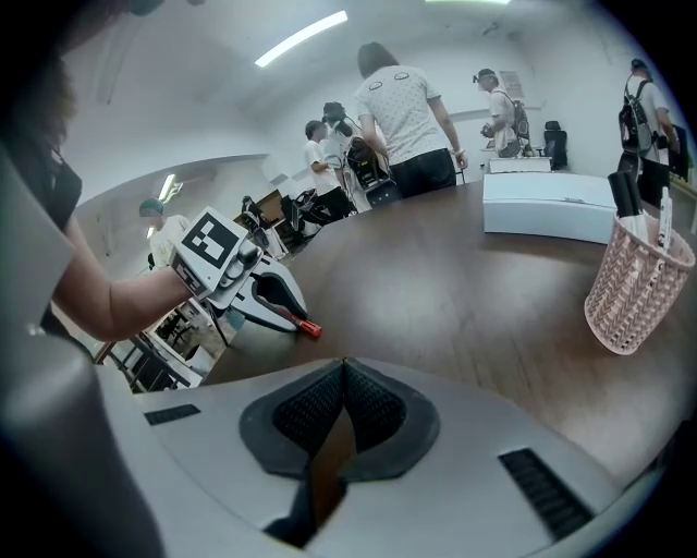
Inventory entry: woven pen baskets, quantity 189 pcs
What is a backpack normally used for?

It is used to carry belongings on a person's back.

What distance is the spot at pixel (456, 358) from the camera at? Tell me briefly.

I'd say 0.124m.

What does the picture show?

A fisheye view from a gripper shows a brown table with a pink woven basket of pens, a white box and another hand-held gripper near a small red object, with several people standing in the room behind.

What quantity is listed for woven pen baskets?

The listed quantity is 189 pcs.

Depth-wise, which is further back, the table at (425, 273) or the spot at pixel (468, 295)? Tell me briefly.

the table at (425, 273)

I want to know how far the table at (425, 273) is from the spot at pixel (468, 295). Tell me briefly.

approx 0.075m

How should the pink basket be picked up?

Grip its rim gently, keeping it upright.

